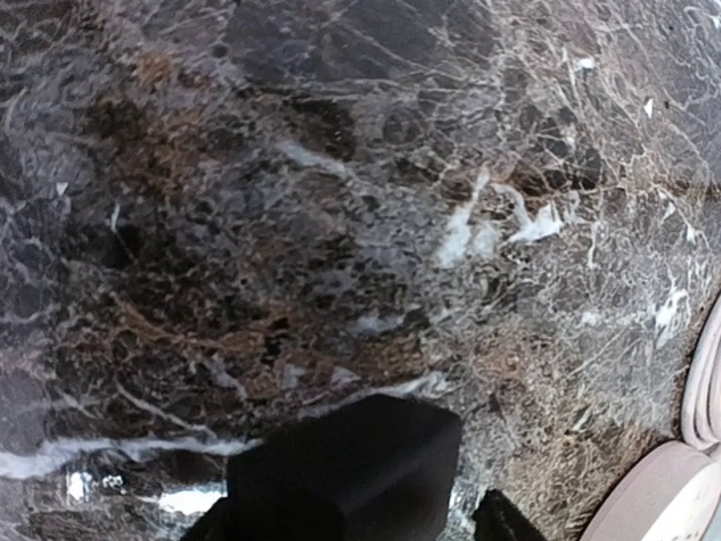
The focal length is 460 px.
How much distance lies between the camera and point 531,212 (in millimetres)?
122

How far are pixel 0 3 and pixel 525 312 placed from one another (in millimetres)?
157

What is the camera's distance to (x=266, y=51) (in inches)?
3.51

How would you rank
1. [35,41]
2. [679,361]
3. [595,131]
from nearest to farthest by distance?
[35,41]
[595,131]
[679,361]

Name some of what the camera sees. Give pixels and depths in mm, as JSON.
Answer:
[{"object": "black plug", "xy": [349, 475], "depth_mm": 74}]

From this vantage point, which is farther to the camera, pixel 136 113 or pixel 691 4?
pixel 691 4

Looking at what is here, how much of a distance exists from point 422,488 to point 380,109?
0.083 metres

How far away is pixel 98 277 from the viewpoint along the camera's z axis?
8.4cm

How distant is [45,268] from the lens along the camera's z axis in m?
0.080

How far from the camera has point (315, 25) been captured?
0.092m

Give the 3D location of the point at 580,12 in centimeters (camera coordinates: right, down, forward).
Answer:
(7.1, -8.3, 11.9)

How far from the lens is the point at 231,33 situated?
0.281 ft

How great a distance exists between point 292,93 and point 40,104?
0.055 m

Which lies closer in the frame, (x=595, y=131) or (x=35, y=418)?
(x=35, y=418)

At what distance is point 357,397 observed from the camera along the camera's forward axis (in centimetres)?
11.1

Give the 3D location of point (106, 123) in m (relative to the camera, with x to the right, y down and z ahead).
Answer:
(-0.052, -0.030, 0.080)

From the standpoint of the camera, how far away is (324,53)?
0.307ft

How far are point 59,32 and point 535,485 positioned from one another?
195 millimetres
